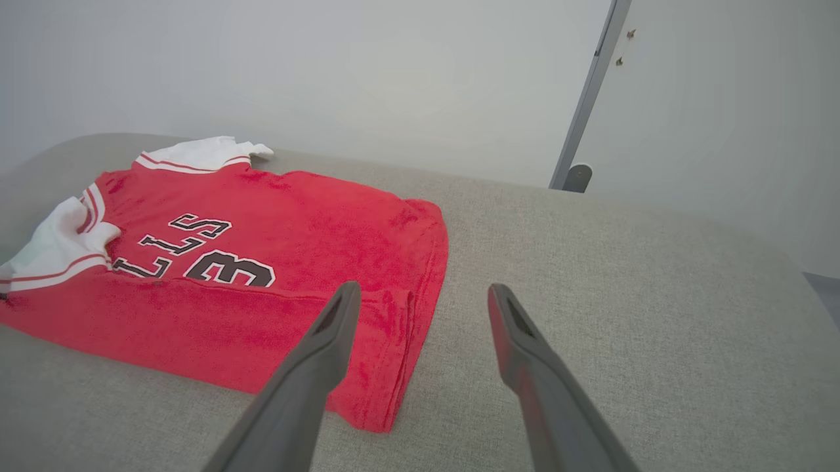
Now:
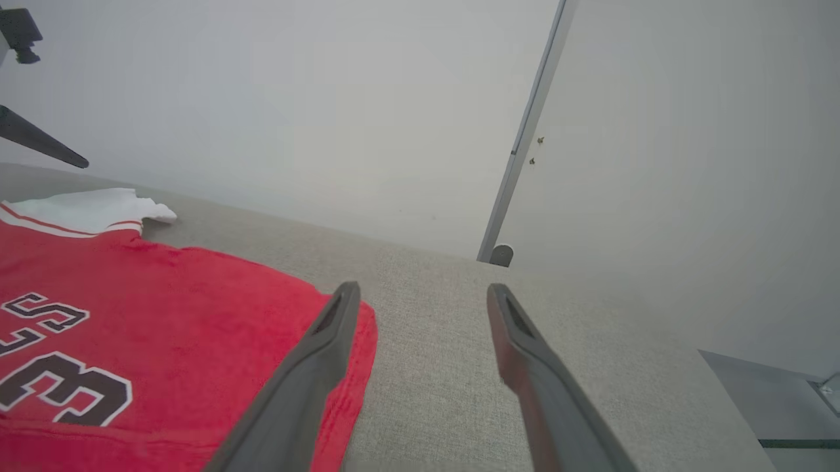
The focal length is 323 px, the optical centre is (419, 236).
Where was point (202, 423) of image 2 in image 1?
hidden
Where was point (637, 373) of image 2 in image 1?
[733, 308]
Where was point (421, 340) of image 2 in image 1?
[498, 279]
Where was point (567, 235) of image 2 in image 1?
[658, 147]
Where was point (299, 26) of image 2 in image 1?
out of view
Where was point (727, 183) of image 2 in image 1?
out of view
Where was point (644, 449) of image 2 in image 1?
[732, 385]
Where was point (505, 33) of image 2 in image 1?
out of view
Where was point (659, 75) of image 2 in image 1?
out of view
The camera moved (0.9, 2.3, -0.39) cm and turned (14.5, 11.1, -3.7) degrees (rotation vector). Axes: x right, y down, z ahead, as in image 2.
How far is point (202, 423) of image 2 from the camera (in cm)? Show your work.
Same point in image 1: hidden, so can't triangulate
Depth by eye ≈ 19.5 cm
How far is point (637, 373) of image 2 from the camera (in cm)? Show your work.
Same point in image 1: (733, 308)
Lens distortion: too large to triangulate
Depth by eye ≈ 30.0 cm
